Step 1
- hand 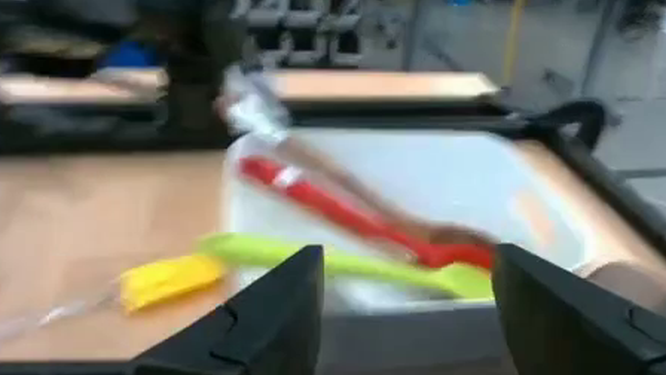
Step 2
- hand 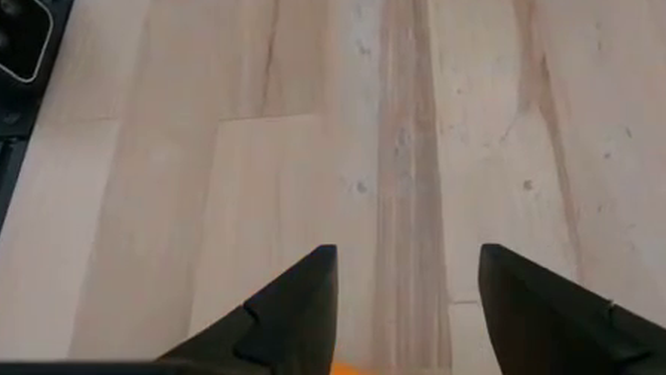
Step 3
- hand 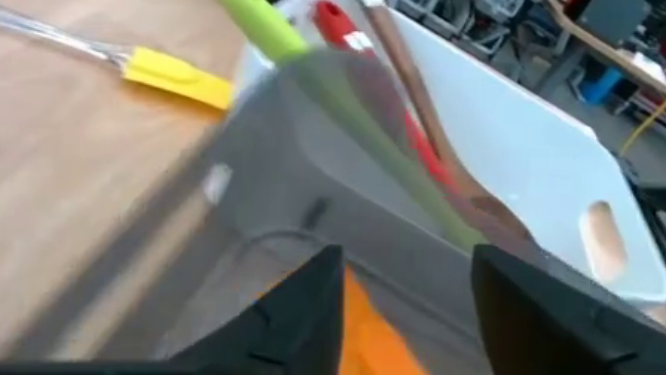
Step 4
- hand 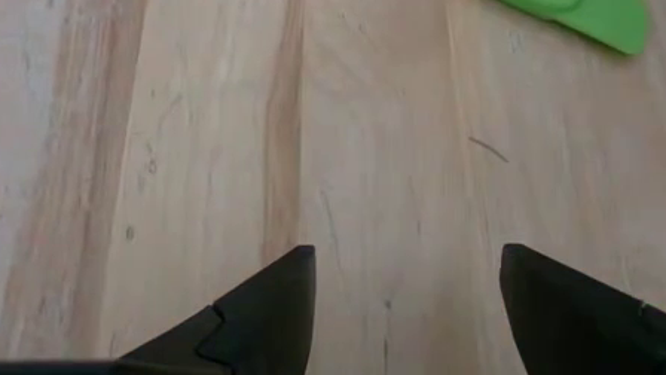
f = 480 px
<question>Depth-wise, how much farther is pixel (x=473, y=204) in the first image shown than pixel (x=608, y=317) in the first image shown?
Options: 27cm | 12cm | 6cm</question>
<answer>27cm</answer>
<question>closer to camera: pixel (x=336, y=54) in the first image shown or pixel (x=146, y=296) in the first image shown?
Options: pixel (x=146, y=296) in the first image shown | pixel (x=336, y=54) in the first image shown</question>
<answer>pixel (x=146, y=296) in the first image shown</answer>
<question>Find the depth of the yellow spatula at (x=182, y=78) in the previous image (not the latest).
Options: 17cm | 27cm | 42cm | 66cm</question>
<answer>27cm</answer>
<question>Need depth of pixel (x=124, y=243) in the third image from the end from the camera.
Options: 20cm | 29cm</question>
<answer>20cm</answer>
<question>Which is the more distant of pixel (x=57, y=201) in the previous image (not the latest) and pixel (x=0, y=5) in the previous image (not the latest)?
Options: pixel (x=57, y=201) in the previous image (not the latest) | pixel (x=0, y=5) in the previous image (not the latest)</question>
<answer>pixel (x=0, y=5) in the previous image (not the latest)</answer>
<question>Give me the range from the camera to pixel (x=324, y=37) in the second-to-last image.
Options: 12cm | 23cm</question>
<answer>23cm</answer>
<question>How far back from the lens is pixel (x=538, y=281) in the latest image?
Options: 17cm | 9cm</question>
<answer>9cm</answer>
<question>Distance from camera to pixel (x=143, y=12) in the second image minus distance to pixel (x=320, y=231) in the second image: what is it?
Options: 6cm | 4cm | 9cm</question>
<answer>6cm</answer>
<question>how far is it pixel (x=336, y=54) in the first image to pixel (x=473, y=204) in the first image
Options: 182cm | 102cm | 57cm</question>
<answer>182cm</answer>
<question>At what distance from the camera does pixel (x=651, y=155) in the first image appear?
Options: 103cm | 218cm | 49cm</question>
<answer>218cm</answer>
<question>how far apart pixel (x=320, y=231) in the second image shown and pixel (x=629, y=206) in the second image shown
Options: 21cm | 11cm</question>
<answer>11cm</answer>
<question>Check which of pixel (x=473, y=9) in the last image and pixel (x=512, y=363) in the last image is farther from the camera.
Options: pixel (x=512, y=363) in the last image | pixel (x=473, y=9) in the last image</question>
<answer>pixel (x=473, y=9) in the last image</answer>
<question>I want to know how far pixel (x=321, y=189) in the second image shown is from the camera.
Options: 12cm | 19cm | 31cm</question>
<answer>19cm</answer>
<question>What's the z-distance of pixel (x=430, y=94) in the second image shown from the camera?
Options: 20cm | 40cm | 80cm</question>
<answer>20cm</answer>
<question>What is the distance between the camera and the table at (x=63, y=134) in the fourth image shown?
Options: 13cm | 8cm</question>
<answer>13cm</answer>
